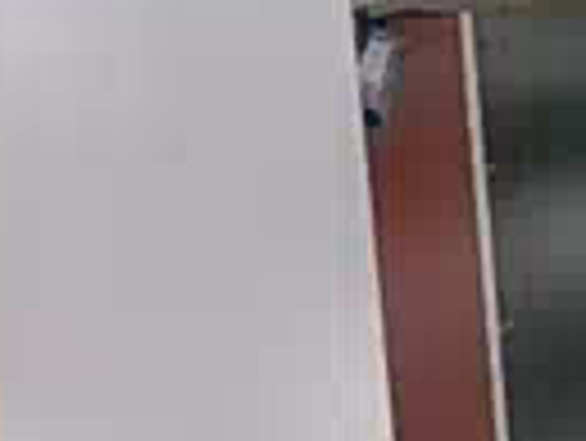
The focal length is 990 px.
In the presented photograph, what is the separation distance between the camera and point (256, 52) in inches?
20.63

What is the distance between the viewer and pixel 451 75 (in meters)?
3.077

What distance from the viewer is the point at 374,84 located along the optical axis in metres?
2.257

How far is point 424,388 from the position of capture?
2766 mm

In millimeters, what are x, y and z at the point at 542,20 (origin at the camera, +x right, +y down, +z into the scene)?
(913, -748, 3933)

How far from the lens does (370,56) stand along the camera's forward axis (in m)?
2.223

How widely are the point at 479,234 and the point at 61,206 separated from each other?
2.888 metres

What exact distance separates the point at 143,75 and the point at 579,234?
13.003 ft

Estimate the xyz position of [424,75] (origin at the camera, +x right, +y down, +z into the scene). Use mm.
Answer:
(355, -407, 2889)

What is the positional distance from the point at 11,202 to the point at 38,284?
0.114ft

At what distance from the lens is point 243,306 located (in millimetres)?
500

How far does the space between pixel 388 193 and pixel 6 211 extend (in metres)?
2.280

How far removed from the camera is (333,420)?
57.5 centimetres

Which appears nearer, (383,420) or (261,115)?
(261,115)

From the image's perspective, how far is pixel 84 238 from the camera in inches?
15.93

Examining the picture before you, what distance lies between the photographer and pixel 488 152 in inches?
130.11

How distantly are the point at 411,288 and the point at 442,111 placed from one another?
0.579 m

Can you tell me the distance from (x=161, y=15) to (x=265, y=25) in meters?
0.089

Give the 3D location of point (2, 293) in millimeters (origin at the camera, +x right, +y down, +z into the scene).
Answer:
(-111, 28, 363)
